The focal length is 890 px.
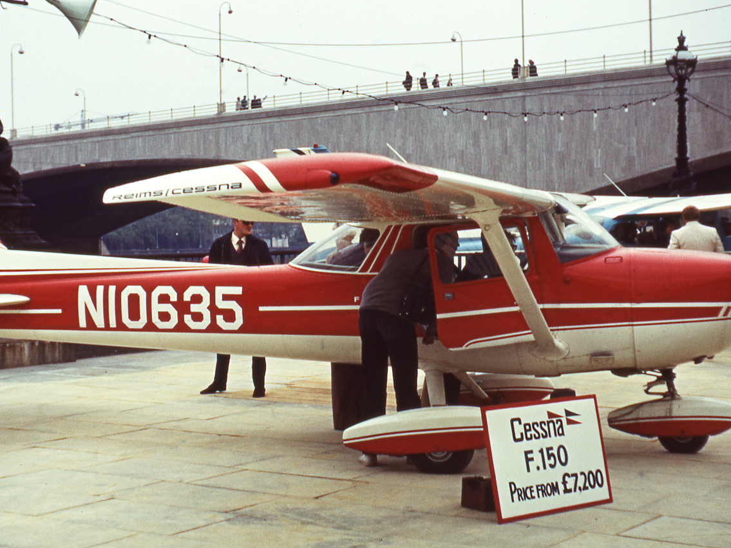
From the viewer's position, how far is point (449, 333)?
6555mm

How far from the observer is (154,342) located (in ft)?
25.2

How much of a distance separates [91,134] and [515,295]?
51.9 meters

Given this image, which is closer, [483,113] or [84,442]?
[84,442]

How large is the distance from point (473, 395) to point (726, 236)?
39.8 feet

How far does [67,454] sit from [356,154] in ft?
12.3

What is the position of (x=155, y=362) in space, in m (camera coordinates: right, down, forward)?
(-3.12, 1.32, 13.12)

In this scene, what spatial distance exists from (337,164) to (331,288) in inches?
104

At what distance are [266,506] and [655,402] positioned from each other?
10.5 ft

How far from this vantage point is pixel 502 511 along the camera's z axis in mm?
4791

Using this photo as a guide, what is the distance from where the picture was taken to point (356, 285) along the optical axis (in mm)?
7182

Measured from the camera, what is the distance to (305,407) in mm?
9226

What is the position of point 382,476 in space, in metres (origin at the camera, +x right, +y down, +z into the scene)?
(0.12, 1.43, 6.30)

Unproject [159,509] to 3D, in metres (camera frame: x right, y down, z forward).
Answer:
(-1.25, 1.43, 5.37)

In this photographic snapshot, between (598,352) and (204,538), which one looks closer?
(204,538)

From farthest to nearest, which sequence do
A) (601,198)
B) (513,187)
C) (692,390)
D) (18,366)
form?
(601,198) > (18,366) > (692,390) > (513,187)

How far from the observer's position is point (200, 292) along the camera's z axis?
7.53m

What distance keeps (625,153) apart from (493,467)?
3318cm

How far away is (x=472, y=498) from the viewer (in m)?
5.25

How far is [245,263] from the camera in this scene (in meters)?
10.1

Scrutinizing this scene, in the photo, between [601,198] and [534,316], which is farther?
[601,198]

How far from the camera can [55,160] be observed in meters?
56.9

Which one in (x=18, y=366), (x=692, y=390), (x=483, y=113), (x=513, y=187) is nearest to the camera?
(x=513, y=187)
